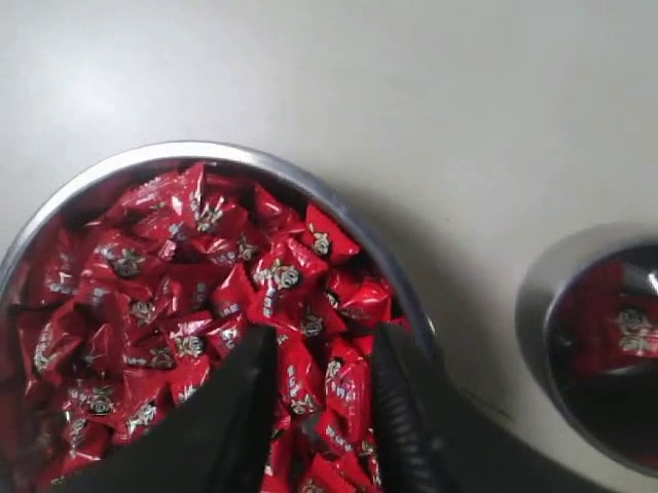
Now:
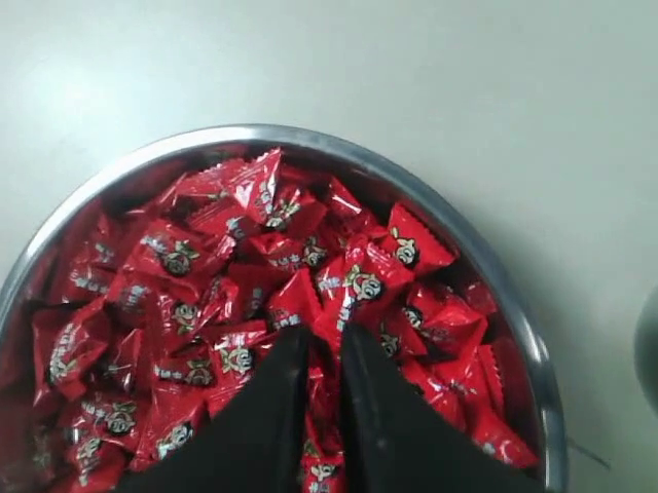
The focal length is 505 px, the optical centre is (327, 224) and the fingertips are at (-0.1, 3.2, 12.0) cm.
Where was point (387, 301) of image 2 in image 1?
[307, 288]
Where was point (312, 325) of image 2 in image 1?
[247, 312]
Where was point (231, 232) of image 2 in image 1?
[174, 236]
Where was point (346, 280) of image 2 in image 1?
[269, 273]
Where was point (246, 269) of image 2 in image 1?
[188, 268]
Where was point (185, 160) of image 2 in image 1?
[127, 177]
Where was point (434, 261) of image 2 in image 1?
[344, 251]
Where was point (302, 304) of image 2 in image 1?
[241, 294]
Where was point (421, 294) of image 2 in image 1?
[338, 279]
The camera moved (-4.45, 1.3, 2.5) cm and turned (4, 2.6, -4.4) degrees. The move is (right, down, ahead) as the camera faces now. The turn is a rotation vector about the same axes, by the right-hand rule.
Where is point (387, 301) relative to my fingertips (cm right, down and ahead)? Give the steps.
In image 1: (307, 288)
Lens distortion: small
With the camera's turn undone = (307, 288) rotated by (-4, -2.6, 4.4) degrees = (277, 322)
Parallax in x = 277 - 387 = -110 px
Pixels from centre = 277 - 327 = -50 px
Depth = (focal length × move right - pixels from centre × move ahead) / parallax = (505 × (-4.45) - (-50) × 2.5) / (-110) = (-2247.25 - (-125)) / (-110) = -2122.25 / (-110) = 19.3 cm
Right of the camera = (x - centre x) × depth / focal length = (387 - 327) × 19.3 / 505 = 2.3 cm
Down from the camera = (y - centre y) × depth / focal length = (301 - 224) × 19.3 / 505 = 2.9 cm
From the fingertips = (right, down, depth) - fingertips = (2.3, 2.9, 19.3) - (-0.1, 3.2, 12.0) = (2.4, -0.3, 7.3) cm
Would the fingertips close on that exact spot? no
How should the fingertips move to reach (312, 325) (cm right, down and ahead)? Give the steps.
In image 1: (247, 312)
Lens distortion: small
With the camera's turn undone = (247, 312) rotated by (-4, -2.6, 4.4) degrees = (214, 342)
Parallax in x = 214 - 312 = -98 px
Pixels from centre = 214 - 327 = -113 px
Depth = (focal length × move right - pixels from centre × move ahead) / parallax = (505 × (-4.45) - (-113) × 2.5) / (-98) = (-2247.25 - (-282.5)) / (-98) = -1964.75 / (-98) = 20.0 cm
Right of the camera = (x - centre x) × depth / focal length = (312 - 327) × 20.0 / 505 = -0.6 cm
Down from the camera = (y - centre y) × depth / focal length = (325 - 224) × 20.0 / 505 = 4.0 cm
From the fingertips = (right, down, depth) - fingertips = (-0.6, 4.0, 20.0) - (-0.1, 3.2, 12.0) = (-0.5, 0.8, 8.0) cm
Would the fingertips close on that exact spot? no
